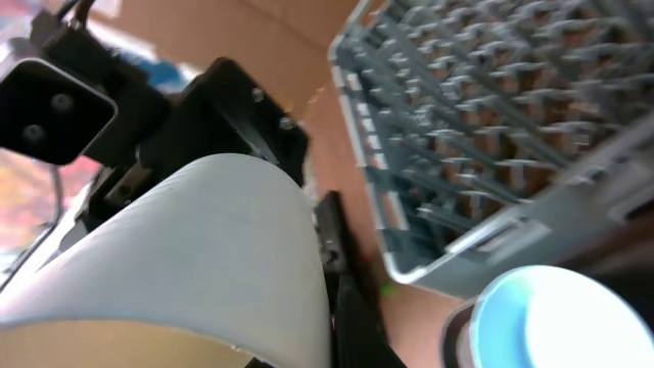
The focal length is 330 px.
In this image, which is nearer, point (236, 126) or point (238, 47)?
point (236, 126)

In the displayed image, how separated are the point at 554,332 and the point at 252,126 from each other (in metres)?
0.302

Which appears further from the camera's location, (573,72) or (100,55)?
(573,72)

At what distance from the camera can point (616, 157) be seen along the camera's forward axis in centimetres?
20.3

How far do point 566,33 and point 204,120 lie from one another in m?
0.378

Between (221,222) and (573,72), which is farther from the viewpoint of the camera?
(573,72)

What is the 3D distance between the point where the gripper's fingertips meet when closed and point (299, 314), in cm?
2.8

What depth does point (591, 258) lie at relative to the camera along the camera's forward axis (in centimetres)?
27.1

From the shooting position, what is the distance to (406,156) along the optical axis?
469 millimetres

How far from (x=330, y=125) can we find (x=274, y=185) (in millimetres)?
654

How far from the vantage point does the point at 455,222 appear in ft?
1.184

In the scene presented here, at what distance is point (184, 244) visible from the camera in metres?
0.069

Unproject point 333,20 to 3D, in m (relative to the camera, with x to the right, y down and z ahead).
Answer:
(0.021, -0.360, 0.736)

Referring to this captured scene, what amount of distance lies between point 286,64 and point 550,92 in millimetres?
601

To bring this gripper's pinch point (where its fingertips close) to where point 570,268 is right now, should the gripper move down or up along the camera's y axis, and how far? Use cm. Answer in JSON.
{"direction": "down", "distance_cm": 3.8}

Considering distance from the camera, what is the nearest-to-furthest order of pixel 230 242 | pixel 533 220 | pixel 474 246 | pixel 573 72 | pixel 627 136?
pixel 230 242 → pixel 627 136 → pixel 533 220 → pixel 474 246 → pixel 573 72

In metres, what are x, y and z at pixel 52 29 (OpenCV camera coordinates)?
(-0.137, -0.077, 0.165)

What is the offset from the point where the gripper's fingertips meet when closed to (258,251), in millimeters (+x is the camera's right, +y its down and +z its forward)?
(-15, -19, -20)

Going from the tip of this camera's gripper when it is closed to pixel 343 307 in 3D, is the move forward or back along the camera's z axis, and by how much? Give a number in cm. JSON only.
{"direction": "back", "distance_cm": 2.3}

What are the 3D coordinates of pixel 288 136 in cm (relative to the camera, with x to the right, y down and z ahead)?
(-1.7, -2.3, 16.4)

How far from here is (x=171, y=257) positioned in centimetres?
6.5

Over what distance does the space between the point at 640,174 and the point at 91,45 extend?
1.119 feet

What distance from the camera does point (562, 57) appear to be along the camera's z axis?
13.13 inches

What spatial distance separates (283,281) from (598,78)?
36.4 centimetres

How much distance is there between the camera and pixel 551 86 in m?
0.335

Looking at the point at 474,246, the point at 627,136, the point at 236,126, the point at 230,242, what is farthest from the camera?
the point at 474,246

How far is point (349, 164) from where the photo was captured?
2.079ft
